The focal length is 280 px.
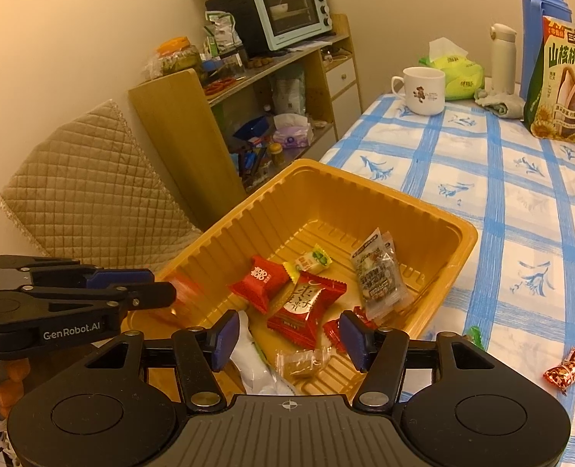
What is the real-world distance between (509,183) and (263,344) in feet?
1.26

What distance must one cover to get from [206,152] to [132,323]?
67.2cm

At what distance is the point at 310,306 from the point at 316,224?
5.16 inches

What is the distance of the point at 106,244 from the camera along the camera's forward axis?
71.5cm

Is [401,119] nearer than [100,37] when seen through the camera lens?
Yes

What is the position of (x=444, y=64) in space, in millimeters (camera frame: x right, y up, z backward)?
(339, 372, -477)

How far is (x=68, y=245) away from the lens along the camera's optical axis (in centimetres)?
61.5

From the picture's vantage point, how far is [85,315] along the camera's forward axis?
0.367 feet

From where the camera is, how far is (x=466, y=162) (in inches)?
14.19

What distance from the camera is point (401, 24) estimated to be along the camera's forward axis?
923 millimetres

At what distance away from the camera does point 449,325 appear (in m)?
0.22

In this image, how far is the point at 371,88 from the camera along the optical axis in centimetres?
126.8

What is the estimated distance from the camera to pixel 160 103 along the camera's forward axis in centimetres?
75.4

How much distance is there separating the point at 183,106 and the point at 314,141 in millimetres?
572

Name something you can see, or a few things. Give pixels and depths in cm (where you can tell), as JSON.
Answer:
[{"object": "counter", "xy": [520, 212], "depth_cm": 27.6}, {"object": "candy", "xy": [566, 370]}, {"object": "tray", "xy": [348, 205], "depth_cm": 30.1}]

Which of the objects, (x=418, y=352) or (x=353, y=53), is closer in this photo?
(x=418, y=352)

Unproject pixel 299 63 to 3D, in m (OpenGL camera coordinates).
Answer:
(0.047, 0.699, -1.028)

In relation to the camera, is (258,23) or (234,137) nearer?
(258,23)
